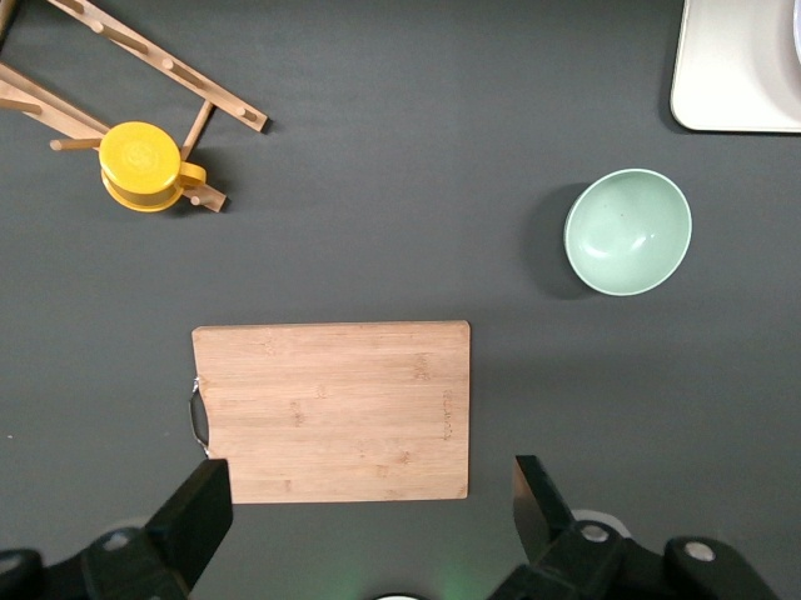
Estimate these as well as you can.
is the wooden cutting board located at (x=334, y=411) thinner than 720 millimeters across
Yes.
Depth to the wooden cutting board located at (x=334, y=411), please. Give it in mm. Tell me briefly.
Close to 601 millimeters.
